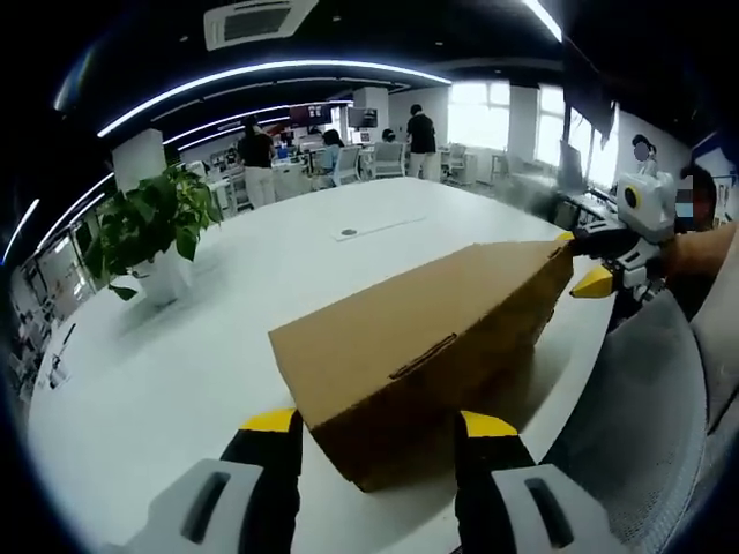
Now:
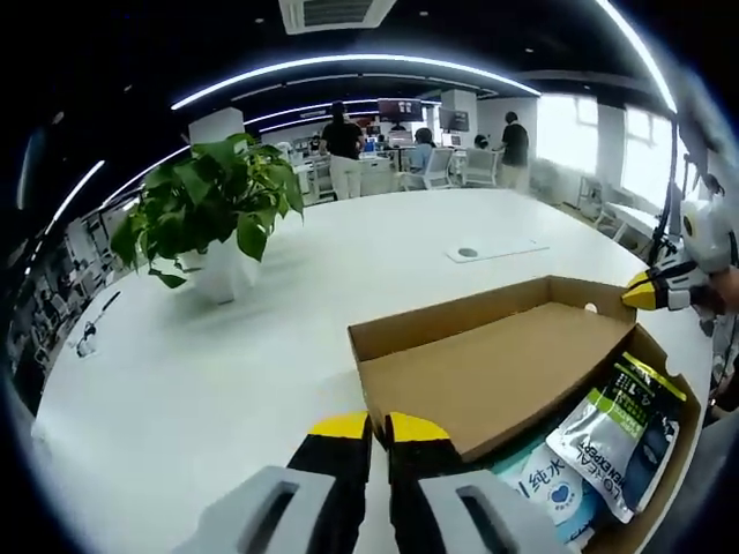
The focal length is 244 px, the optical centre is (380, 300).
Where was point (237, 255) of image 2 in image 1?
[175, 261]
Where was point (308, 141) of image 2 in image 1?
[225, 154]
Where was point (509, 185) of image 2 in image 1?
[419, 172]
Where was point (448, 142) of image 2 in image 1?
[358, 140]
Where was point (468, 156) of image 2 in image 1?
[376, 151]
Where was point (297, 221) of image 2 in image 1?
[217, 232]
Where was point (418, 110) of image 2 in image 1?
[327, 112]
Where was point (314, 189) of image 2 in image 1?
[232, 203]
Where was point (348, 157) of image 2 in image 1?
[261, 167]
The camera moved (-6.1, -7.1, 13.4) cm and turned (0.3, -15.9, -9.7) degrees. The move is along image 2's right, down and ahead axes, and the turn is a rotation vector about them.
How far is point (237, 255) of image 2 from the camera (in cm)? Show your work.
In image 1: (175, 261)
Lens distortion: too large to triangulate
Estimated depth: about 36.1 cm
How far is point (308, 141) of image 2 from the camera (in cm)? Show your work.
In image 1: (225, 154)
Lens distortion: too large to triangulate
Estimated depth: about 464.0 cm
